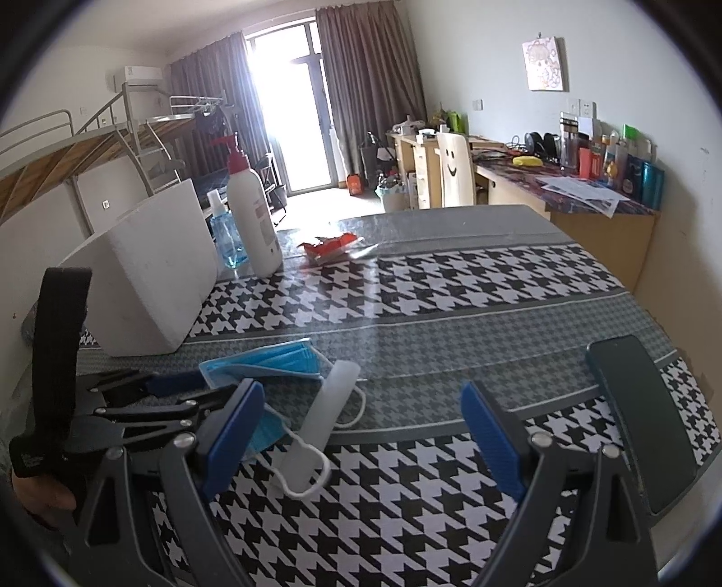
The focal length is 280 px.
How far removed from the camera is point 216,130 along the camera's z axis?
7.214 feet

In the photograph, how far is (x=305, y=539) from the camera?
0.117 m

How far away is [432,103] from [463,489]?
11.657ft

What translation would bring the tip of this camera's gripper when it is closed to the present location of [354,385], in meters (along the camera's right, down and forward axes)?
(-0.006, 0.020, 0.064)

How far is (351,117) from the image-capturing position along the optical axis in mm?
2926

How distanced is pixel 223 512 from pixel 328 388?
123 mm

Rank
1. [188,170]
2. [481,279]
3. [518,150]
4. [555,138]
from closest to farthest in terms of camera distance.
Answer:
[481,279], [555,138], [518,150], [188,170]

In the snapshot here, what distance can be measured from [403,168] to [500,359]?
2.572 metres

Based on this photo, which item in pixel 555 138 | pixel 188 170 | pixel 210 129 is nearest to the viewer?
pixel 555 138

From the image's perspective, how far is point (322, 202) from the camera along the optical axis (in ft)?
10.415

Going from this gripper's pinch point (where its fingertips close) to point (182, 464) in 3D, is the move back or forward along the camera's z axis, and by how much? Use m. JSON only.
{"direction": "back", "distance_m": 0.073}

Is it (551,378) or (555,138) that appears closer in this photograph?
(551,378)

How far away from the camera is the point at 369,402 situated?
192 mm

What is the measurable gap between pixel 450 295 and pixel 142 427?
282mm

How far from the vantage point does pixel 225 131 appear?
256.3 centimetres

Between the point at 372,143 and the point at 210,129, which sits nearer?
the point at 210,129

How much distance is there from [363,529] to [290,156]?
4.054 m

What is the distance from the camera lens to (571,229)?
0.468m

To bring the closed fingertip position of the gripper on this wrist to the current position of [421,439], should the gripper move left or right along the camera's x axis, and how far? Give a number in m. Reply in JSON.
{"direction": "right", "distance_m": 0.038}

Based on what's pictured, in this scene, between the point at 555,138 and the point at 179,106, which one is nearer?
the point at 555,138

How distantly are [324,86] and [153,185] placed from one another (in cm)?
260.7

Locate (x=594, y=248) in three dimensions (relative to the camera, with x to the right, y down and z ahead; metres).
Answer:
(0.570, -0.145, 0.487)

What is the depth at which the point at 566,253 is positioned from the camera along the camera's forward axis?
0.309 m

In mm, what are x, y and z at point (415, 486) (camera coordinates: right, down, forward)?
(32, 107, 138)

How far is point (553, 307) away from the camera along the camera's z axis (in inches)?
9.24

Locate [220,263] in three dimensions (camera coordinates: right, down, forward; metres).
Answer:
(-0.226, -0.070, 0.400)

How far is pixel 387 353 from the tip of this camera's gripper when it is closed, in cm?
10.0
